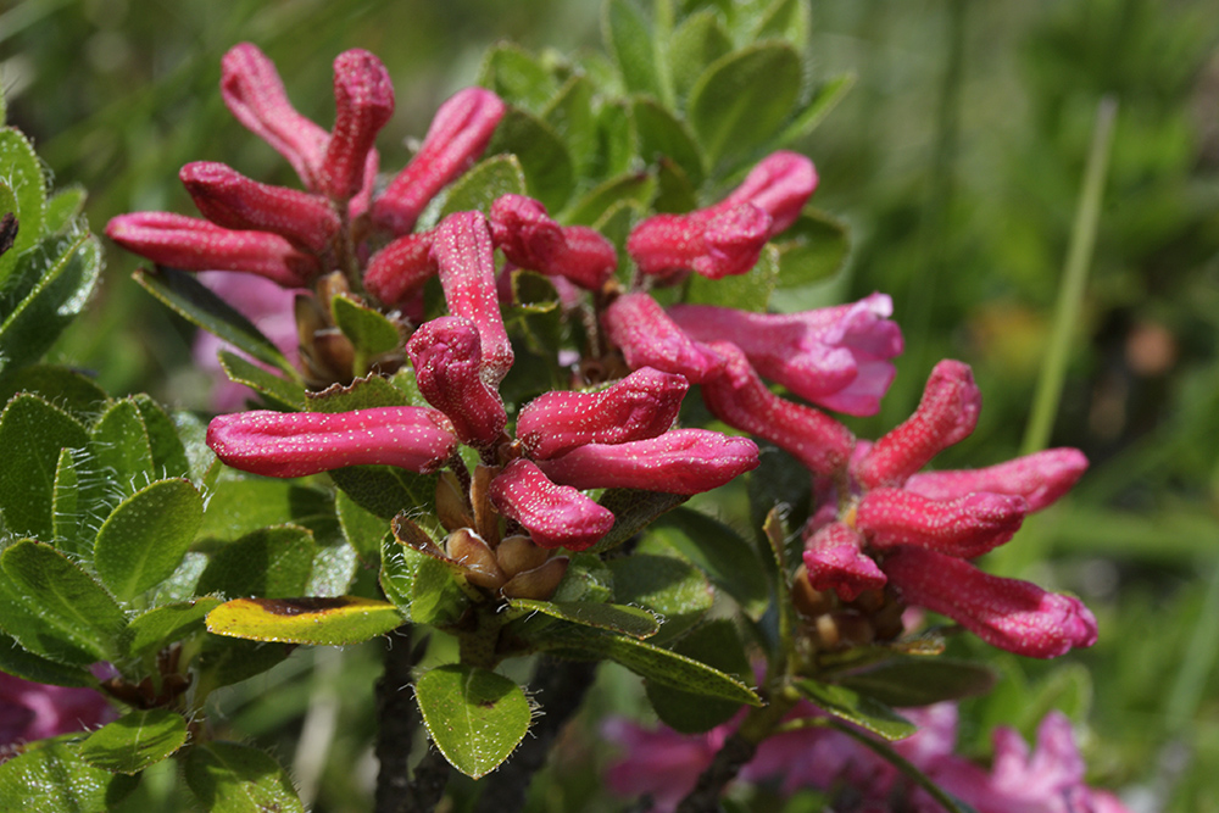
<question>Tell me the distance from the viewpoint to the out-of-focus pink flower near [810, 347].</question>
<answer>118 millimetres.</answer>
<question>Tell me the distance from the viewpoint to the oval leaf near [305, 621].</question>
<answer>95 millimetres.</answer>
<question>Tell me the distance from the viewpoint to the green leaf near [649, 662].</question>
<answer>99 millimetres.</answer>
